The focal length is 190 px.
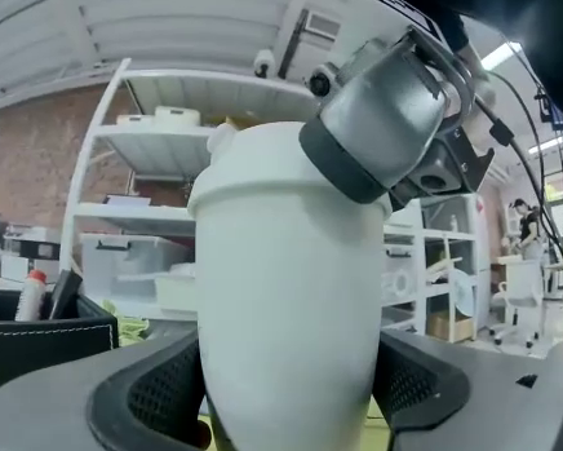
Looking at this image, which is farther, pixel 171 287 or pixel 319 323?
pixel 171 287

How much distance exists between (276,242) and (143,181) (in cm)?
170.9

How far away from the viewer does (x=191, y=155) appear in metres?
1.09

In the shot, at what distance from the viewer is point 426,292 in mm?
1102

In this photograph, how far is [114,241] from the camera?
70.3 cm

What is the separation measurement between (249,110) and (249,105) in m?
0.05

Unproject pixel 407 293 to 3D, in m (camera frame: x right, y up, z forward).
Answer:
(0.740, -0.396, 0.990)

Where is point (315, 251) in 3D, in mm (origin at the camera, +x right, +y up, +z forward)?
(9, -7, 52)

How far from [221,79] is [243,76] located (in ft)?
0.43

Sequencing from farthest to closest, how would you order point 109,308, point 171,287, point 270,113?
1. point 270,113
2. point 171,287
3. point 109,308

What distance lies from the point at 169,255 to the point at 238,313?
3.377ft

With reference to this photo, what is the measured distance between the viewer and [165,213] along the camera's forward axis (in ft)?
2.54

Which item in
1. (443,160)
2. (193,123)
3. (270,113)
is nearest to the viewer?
(443,160)

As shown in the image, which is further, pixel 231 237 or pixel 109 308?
pixel 109 308

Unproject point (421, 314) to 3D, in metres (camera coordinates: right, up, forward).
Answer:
(0.930, -0.582, 1.054)

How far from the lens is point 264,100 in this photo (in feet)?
3.87

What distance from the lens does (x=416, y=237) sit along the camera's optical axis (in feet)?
3.62

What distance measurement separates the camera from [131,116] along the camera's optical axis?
0.89 meters

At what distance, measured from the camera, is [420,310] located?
1.05m

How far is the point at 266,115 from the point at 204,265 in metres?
1.53

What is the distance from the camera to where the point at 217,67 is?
1595 millimetres

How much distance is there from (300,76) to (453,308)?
7.838 feet

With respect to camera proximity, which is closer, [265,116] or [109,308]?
[109,308]
